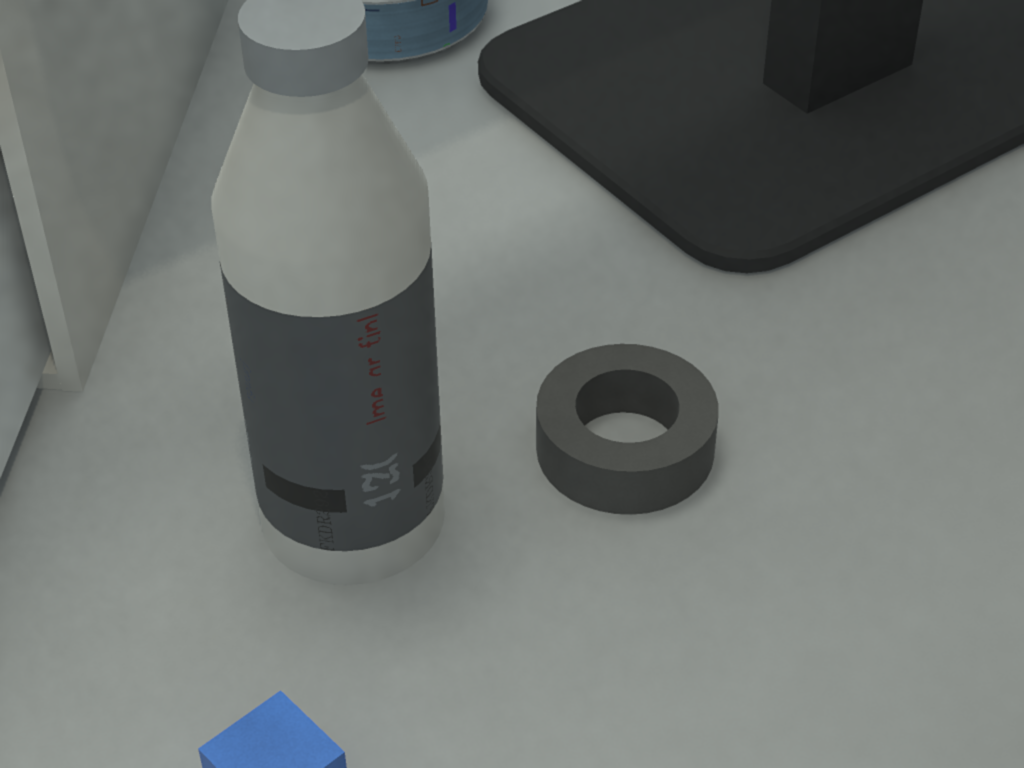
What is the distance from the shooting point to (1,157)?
53.6cm

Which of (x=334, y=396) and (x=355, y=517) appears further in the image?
(x=355, y=517)

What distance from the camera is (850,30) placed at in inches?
26.17

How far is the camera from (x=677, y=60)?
70.5 cm

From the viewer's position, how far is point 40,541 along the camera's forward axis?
1.775 ft

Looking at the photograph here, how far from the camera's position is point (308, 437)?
486 mm

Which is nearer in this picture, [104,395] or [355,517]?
[355,517]

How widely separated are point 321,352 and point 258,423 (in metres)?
0.042

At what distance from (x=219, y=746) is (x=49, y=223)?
179 mm

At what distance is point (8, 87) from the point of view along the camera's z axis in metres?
0.505

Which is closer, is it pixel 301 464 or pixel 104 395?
pixel 301 464

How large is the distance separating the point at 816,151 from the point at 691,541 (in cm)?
18.9

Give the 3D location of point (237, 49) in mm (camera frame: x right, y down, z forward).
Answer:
(-111, -135, 731)

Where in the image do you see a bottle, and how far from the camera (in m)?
[330, 301], 0.452 m

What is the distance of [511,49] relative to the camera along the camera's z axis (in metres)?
0.711

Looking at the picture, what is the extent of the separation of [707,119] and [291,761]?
1.059 ft

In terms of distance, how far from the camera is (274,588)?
0.527m

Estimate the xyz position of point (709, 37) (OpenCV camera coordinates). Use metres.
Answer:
(0.078, -0.137, 0.716)
